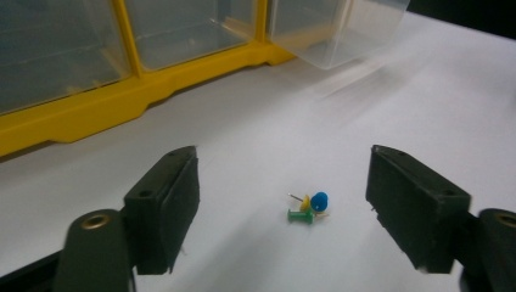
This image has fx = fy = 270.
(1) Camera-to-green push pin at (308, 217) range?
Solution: 146 millimetres
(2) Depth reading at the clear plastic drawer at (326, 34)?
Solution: 205 millimetres
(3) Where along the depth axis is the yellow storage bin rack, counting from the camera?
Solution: 167 millimetres
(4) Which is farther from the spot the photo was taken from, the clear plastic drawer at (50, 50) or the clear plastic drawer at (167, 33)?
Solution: the clear plastic drawer at (167, 33)
